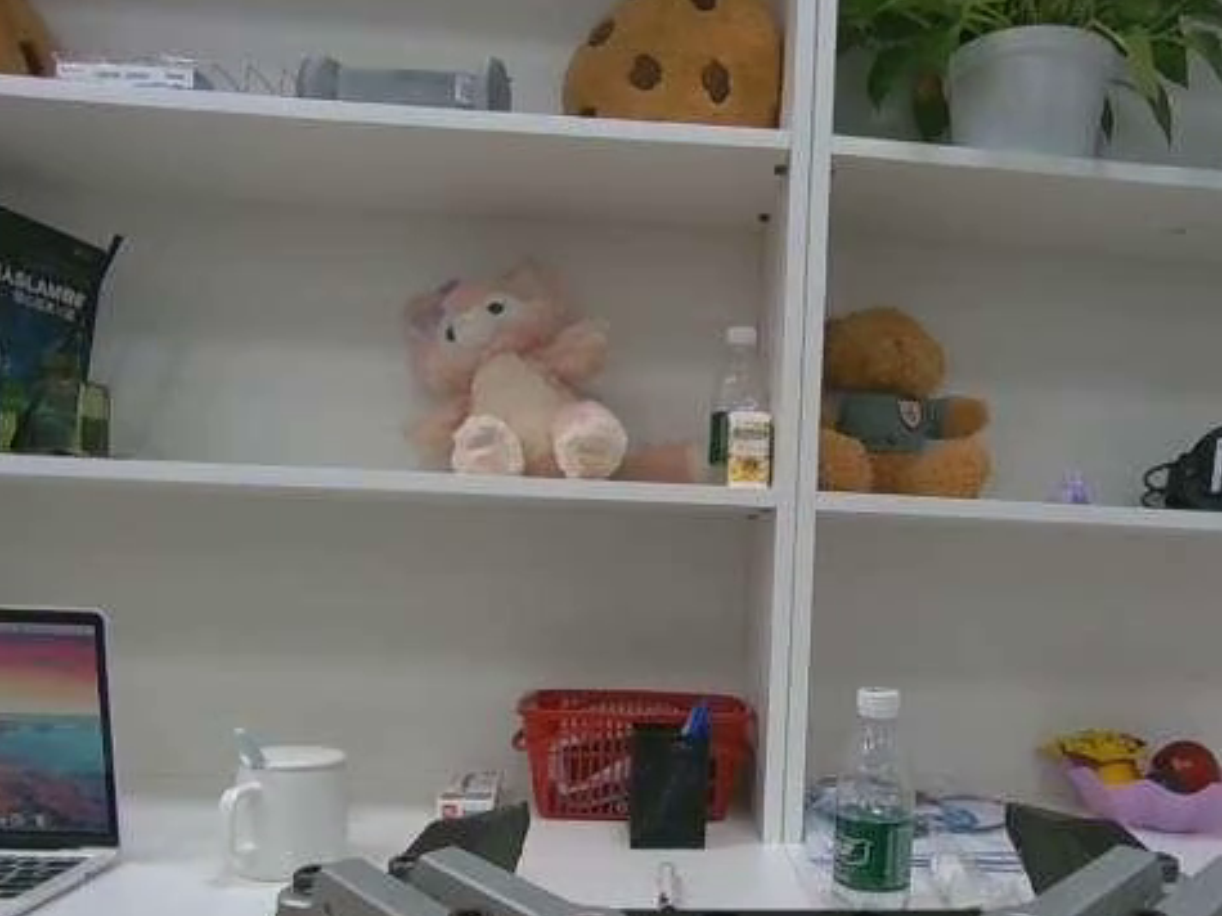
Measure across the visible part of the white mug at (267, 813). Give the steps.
Real size ≈ 9.9 cm
Opposite edges: (219, 813), (348, 813)
Size in pixels = 348 - 219 = 129 px
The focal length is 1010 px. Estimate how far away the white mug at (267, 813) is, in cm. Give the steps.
Depth = focal length * real size / size in pixels = 1010 * 9.9 / 129 = 77.5 cm
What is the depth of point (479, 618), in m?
1.19
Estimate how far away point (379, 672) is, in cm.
117.8
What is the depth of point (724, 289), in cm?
119.8
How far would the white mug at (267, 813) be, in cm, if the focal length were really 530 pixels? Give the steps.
Depth = focal length * real size / size in pixels = 530 * 9.9 / 129 = 40.7 cm
